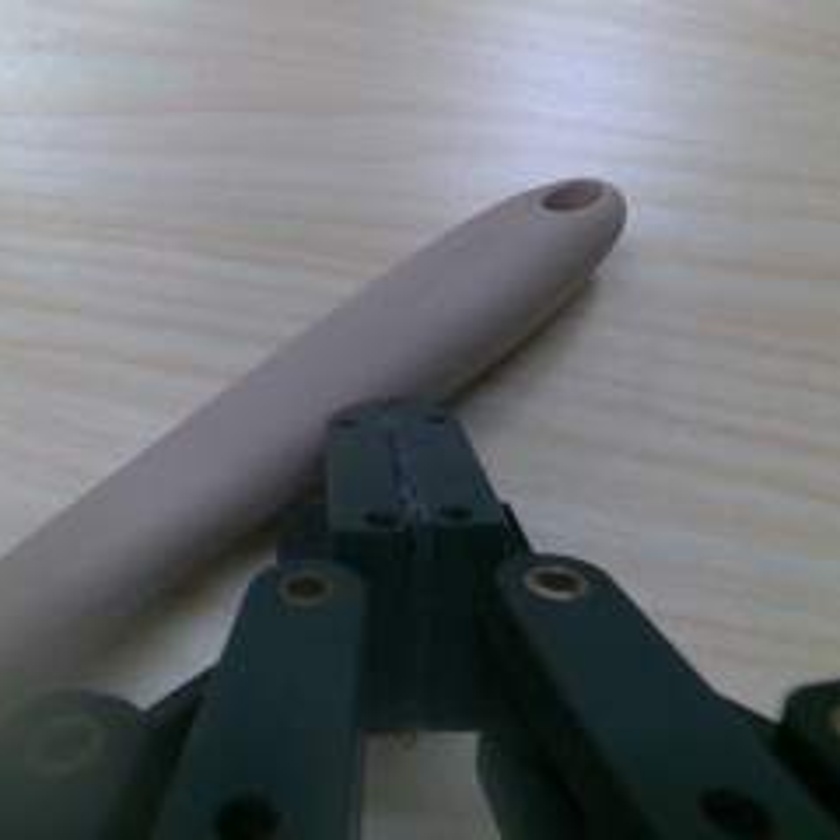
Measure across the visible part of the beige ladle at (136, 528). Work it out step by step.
Real size ≈ 1.5 cm
Opposite edges: (103, 483), (178, 584)
Size in pixels = sqrt((178 - 103)^2 + (584 - 483)^2) = 126 px
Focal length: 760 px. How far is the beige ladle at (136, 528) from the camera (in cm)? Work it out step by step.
Depth = focal length * real size / size in pixels = 760 * 1.5 / 126 = 9.0 cm
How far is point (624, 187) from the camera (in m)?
0.149
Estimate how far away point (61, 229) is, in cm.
14.1
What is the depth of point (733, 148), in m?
0.155
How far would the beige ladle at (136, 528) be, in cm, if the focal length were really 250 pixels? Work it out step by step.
Depth = focal length * real size / size in pixels = 250 * 1.5 / 126 = 3.0 cm
